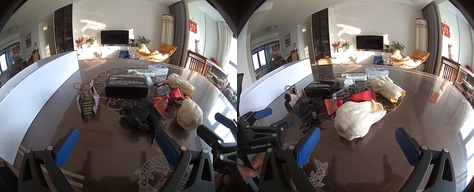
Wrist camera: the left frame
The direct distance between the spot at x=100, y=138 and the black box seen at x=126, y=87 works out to 13 centimeters.
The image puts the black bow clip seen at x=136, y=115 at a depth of 15 centimeters.
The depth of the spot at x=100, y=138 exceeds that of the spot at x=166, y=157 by 8 centimeters.
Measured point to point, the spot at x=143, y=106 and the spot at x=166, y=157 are 11 centimeters apart.
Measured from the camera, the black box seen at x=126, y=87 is 22 centimeters away.
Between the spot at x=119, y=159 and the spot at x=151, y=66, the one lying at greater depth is the spot at x=151, y=66.
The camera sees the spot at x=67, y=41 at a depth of 234 centimeters.
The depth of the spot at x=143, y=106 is 17 centimeters.
